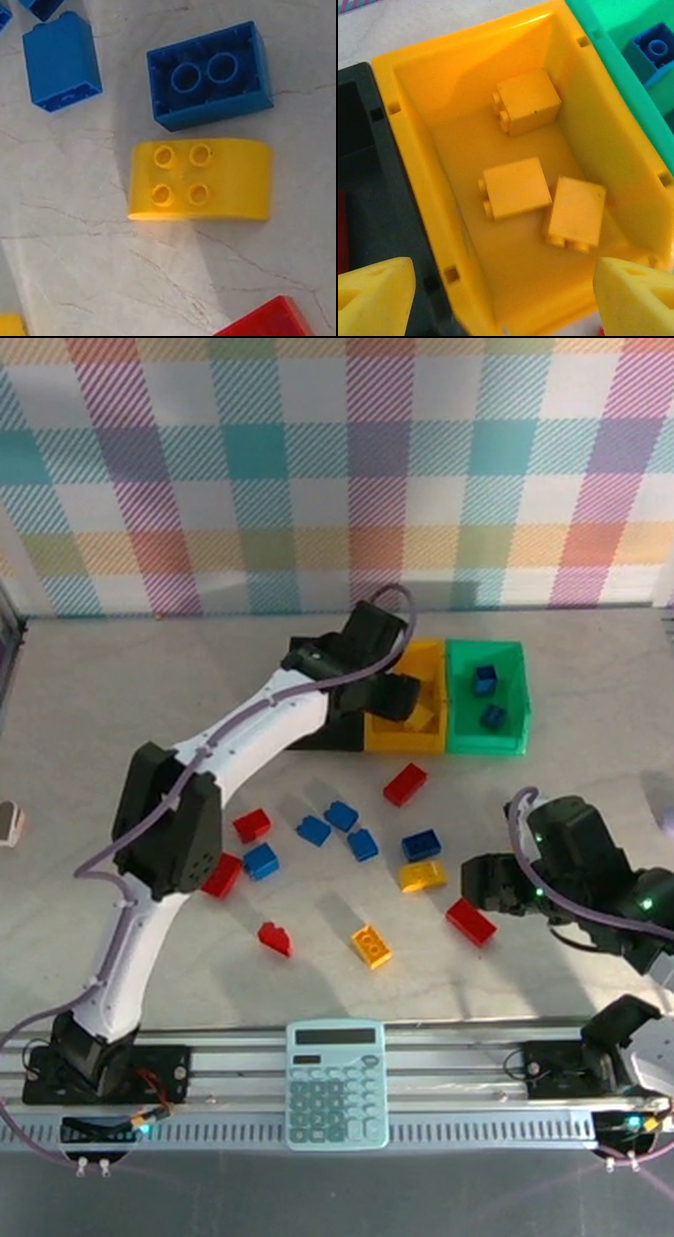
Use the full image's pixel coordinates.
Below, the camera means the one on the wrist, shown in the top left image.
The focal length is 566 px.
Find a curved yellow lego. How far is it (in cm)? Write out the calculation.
Pixel: (198, 181)
Edges: (131, 179), (272, 179)
Size in the image = 272 − 131 = 141 px
Real size ≈ 6.0 cm
Depth = focal length × real size ÷ size in the image = 566 × 6.0 ÷ 141 = 24.1 cm
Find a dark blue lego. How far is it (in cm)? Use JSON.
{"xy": [208, 75], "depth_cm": 23.2}
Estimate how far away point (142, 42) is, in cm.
27.2
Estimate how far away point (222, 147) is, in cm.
22.8
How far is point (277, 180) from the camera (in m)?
0.237
